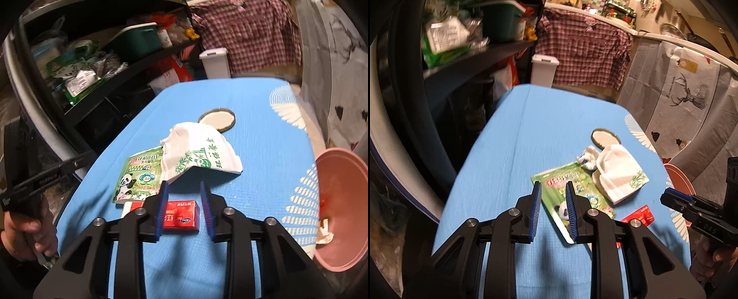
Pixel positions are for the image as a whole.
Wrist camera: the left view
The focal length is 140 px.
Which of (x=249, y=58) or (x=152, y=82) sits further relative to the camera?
(x=249, y=58)

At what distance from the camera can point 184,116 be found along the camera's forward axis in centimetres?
33.6

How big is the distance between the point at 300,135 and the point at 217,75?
0.896 meters

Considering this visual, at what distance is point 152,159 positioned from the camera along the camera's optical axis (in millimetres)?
259

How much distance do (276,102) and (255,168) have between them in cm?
20.3

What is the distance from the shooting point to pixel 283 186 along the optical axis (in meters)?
0.149

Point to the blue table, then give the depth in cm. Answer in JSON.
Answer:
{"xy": [264, 128], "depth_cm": 22.9}

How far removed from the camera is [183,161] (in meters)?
0.173

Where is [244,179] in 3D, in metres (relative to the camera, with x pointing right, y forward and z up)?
(0.084, 0.180, -0.040)

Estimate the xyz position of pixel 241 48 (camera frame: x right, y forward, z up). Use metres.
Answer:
(0.445, 0.813, 0.795)

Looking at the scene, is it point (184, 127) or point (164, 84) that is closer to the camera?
point (184, 127)

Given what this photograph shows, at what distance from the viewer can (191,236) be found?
15.0 centimetres

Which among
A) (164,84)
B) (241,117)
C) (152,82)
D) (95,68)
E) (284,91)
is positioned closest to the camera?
(241,117)

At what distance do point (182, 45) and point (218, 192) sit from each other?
84.3cm

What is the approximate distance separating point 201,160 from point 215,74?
3.138ft

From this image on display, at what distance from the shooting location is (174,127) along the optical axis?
22.1 cm

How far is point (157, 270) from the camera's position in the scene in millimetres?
125

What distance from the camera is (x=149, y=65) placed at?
0.482m
